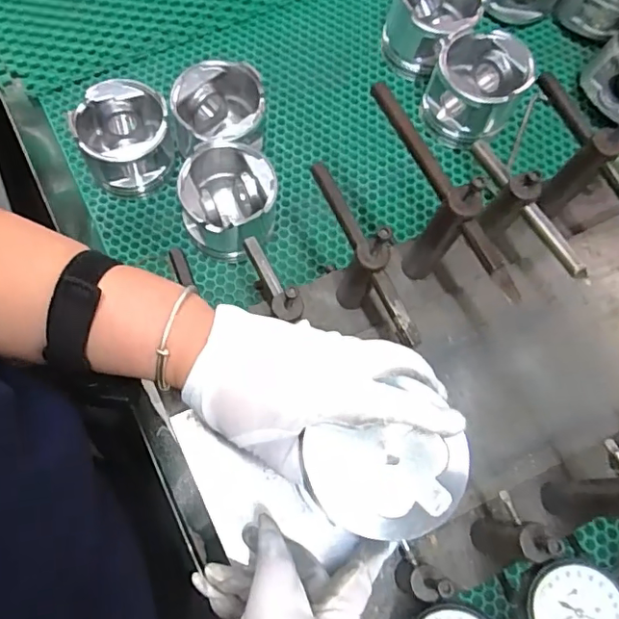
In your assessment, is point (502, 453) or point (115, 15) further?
point (115, 15)

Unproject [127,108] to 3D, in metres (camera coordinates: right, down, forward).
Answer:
(-0.193, -0.211, 0.554)

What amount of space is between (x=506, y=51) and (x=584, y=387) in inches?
15.03

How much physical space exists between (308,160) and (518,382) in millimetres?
348

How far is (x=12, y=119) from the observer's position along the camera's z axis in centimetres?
61.7

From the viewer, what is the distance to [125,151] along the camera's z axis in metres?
0.52

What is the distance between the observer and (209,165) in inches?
22.18

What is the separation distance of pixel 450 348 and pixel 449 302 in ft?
0.13

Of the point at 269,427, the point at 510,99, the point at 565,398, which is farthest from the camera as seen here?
the point at 510,99

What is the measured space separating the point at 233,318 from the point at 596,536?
0.28 meters

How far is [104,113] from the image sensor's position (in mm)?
547

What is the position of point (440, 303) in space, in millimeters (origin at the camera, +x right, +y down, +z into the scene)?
(103, -4, 448)

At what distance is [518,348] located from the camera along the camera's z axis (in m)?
0.44

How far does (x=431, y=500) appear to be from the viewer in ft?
1.00

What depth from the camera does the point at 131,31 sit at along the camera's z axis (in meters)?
0.67

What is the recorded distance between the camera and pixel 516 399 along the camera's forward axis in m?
0.42

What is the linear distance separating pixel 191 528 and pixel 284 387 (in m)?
0.25

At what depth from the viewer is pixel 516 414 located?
16.49 inches

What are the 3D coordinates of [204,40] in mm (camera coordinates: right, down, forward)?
(-133, -332, 670)

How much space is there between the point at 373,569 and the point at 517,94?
0.48 metres

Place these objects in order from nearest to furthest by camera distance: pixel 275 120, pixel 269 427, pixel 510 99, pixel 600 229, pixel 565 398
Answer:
1. pixel 269 427
2. pixel 565 398
3. pixel 600 229
4. pixel 510 99
5. pixel 275 120

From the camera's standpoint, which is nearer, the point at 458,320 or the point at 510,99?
the point at 458,320

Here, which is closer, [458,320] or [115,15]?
[458,320]
